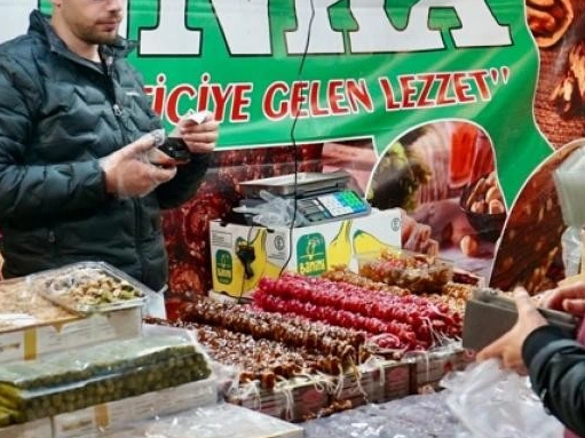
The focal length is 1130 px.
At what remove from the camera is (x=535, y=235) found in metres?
5.77

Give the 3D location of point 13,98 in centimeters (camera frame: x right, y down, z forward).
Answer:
(-74, -32, 298)

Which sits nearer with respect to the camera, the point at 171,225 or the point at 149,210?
the point at 149,210

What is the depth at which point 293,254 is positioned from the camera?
432 centimetres

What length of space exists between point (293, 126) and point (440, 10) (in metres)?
1.00

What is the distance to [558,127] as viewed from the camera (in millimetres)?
5768

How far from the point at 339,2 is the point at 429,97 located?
2.25 feet

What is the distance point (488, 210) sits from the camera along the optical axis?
219 inches

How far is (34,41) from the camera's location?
10.1 feet

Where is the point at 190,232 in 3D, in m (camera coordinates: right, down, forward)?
(-0.41, 0.05, 4.58)

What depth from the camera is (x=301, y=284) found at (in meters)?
3.22

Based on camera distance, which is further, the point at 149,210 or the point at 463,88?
the point at 463,88

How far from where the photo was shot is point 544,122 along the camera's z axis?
572cm

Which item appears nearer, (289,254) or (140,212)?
(140,212)

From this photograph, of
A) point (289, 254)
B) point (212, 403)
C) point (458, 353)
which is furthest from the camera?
point (289, 254)

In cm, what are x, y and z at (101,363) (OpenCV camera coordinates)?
(-35, 26, 208)

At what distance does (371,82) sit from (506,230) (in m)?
1.14

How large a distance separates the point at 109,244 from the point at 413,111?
2388 mm

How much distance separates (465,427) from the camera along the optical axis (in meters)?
2.23

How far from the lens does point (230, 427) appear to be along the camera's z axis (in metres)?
2.10

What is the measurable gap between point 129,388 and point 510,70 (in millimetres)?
3859

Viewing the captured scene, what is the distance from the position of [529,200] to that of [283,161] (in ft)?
5.06

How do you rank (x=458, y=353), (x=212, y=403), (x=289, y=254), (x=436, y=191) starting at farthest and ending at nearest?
1. (x=436, y=191)
2. (x=289, y=254)
3. (x=458, y=353)
4. (x=212, y=403)
